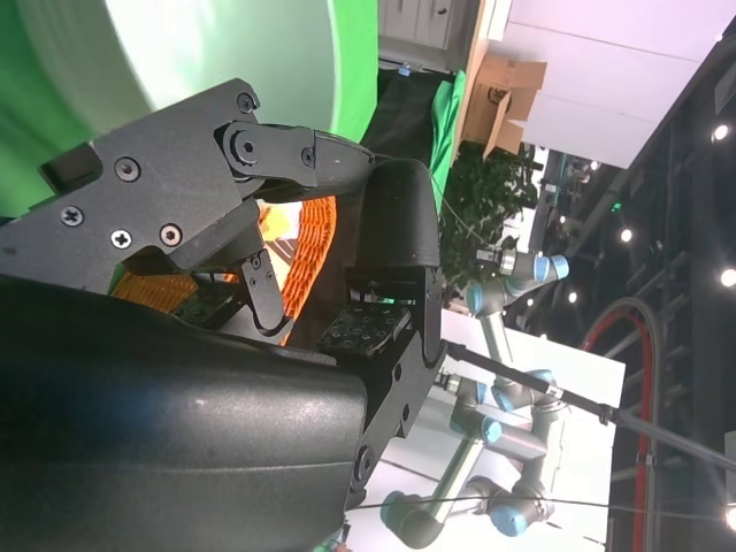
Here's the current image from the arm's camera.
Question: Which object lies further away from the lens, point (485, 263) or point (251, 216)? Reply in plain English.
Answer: I'd go with point (485, 263).

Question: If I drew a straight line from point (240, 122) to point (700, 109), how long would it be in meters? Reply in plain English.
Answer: Estimated: 5.09 m.

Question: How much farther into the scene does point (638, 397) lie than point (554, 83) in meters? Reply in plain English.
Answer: Just about 1.79 m.

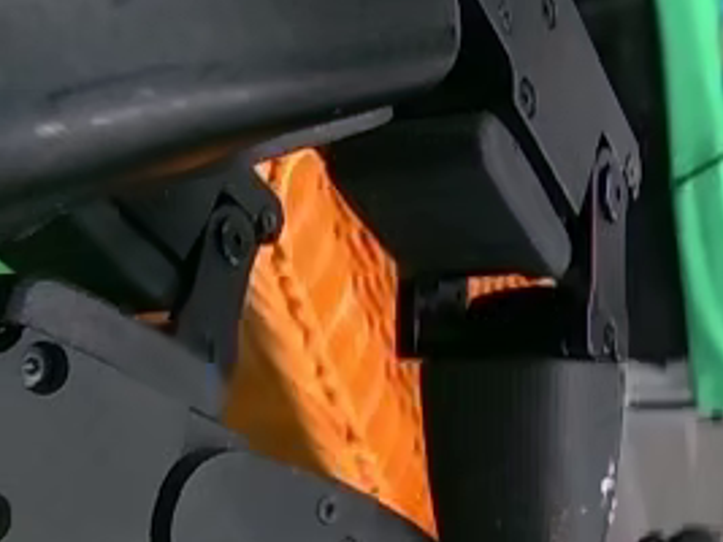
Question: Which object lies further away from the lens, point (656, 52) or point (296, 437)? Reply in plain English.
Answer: I'd go with point (656, 52).

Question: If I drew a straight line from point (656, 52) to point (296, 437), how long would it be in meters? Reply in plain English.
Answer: Estimated: 0.65 m.

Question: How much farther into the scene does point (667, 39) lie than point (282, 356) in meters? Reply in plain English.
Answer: Just about 0.56 m.

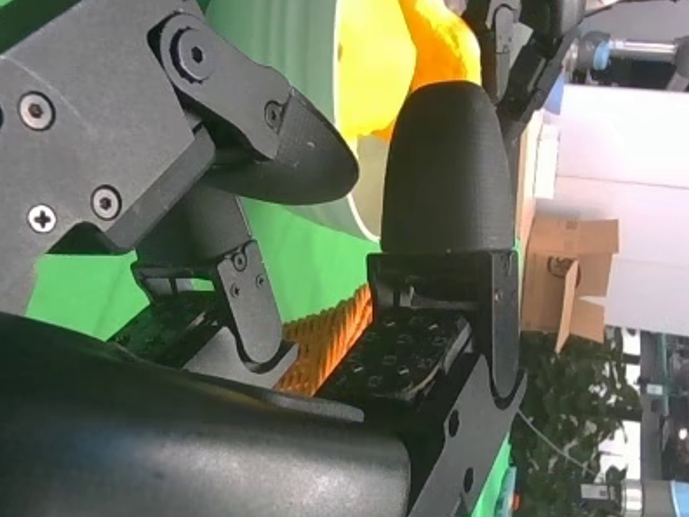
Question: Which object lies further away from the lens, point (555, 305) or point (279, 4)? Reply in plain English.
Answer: I'd go with point (555, 305).

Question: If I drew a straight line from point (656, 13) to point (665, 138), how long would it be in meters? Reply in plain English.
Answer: Estimated: 2.47 m.

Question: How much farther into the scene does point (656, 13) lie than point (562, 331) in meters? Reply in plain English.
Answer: Just about 1.87 m.

